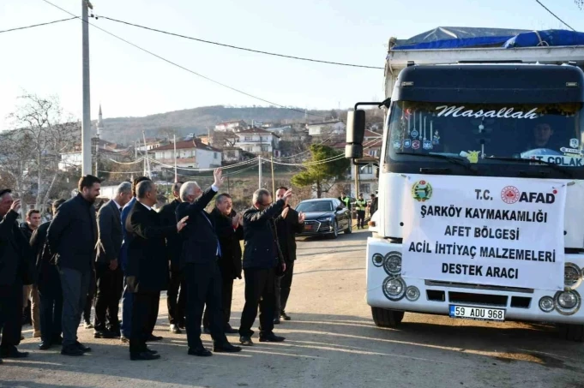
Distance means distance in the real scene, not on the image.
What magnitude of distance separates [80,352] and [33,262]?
1182 millimetres

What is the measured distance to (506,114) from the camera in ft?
24.7

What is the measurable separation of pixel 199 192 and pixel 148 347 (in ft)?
6.47

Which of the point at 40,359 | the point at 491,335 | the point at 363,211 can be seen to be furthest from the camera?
the point at 363,211

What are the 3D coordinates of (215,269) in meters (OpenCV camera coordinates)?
(-0.85, 0.84, 7.17)

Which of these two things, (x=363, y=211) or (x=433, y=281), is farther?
(x=363, y=211)

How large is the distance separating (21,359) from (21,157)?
46.6 m

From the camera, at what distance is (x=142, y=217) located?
6757mm

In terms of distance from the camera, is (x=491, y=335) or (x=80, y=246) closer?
(x=80, y=246)

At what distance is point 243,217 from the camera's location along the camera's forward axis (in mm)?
7807

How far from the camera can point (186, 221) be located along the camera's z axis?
21.9ft

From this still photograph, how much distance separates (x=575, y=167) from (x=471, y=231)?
4.48 ft

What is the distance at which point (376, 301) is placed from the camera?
759cm

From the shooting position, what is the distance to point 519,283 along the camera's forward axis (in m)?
7.22

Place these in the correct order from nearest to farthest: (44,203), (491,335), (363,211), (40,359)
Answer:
1. (40,359)
2. (491,335)
3. (363,211)
4. (44,203)

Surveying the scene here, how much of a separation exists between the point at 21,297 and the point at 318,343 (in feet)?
11.4

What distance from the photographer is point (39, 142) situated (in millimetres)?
50225

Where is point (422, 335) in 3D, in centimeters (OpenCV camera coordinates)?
(172, 187, 847)

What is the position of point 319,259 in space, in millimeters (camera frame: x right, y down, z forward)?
(767, 1846, 17968)

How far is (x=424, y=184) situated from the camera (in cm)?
749

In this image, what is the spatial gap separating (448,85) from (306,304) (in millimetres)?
4870

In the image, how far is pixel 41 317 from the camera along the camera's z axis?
7.60m

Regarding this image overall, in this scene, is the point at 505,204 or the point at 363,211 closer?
the point at 505,204
